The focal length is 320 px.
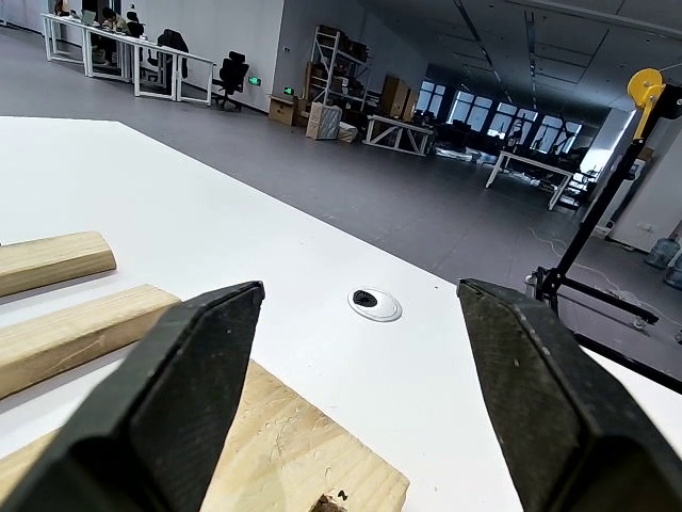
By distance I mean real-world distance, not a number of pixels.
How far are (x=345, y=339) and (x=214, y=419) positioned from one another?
0.211 metres

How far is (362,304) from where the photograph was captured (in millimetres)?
332

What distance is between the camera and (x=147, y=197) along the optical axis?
0.420 metres

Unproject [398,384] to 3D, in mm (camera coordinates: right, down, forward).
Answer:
(34, 87, 249)

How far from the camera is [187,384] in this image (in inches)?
2.37

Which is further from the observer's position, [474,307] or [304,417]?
[304,417]

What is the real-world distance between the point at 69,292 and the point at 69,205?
17.2 cm

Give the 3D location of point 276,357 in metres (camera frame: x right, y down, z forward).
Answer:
(-0.059, 0.065, 0.243)

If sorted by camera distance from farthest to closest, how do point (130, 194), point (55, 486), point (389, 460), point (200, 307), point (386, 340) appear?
point (130, 194), point (386, 340), point (389, 460), point (200, 307), point (55, 486)

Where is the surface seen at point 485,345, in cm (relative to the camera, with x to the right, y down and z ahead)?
(3.3, 1.9, 8.3)

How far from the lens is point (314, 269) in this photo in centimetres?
36.8

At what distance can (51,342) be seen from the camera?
179mm

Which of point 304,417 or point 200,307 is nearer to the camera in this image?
point 200,307

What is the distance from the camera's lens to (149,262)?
11.91 inches

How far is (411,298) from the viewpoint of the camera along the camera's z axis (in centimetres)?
36.7

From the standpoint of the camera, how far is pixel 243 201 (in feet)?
1.619

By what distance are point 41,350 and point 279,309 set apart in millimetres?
156

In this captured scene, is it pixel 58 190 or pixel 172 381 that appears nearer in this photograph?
pixel 172 381

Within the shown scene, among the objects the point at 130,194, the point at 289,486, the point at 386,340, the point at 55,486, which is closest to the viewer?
the point at 55,486

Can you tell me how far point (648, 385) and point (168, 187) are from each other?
0.631 m

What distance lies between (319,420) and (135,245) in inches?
10.57

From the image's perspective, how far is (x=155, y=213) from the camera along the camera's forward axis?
0.388 m

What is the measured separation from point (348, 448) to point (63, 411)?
0.153 meters
